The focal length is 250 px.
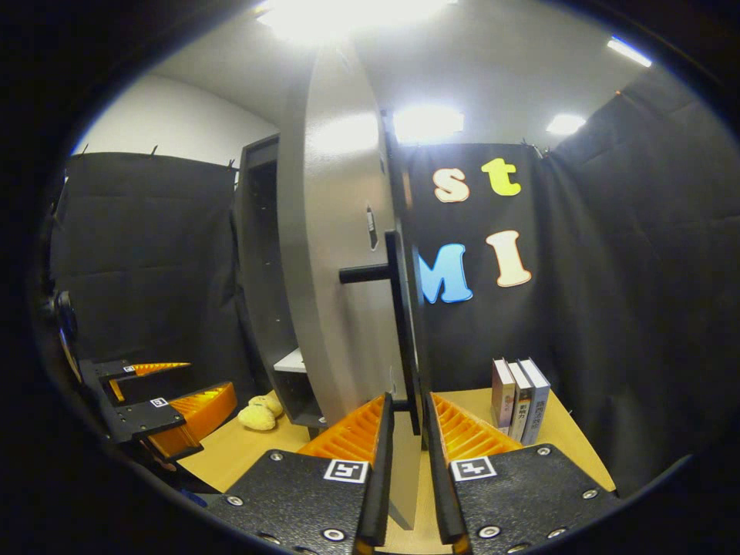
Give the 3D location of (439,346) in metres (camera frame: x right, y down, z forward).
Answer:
(0.284, 0.326, 0.957)

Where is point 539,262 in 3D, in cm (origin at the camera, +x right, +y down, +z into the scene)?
(75.3, -8.3, 91.9)

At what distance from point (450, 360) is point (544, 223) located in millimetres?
841

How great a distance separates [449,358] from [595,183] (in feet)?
3.46

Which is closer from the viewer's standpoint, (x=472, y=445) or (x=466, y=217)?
(x=472, y=445)

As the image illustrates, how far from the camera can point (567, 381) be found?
2.312 ft

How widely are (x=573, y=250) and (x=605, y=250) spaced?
16.3 cm

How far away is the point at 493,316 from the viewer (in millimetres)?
929

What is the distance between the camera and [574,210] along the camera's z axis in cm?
75.3

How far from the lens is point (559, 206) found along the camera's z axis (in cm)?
84.2

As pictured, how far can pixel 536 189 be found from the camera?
38.57 inches

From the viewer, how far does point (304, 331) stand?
0.11 m

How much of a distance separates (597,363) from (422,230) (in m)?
1.01

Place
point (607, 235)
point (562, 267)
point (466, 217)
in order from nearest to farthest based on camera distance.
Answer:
point (607, 235) < point (562, 267) < point (466, 217)

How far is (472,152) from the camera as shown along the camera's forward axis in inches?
44.32

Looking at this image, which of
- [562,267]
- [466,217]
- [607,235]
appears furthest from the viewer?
[466,217]

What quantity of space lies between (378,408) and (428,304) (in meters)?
0.93

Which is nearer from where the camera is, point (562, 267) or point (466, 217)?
point (562, 267)

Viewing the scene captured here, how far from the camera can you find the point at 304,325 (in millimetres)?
111

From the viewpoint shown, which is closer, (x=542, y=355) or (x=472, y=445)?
(x=472, y=445)

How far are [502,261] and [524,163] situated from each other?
68.9 cm

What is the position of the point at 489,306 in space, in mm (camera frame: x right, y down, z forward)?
(497, 138, 943)

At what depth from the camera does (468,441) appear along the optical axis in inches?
2.78
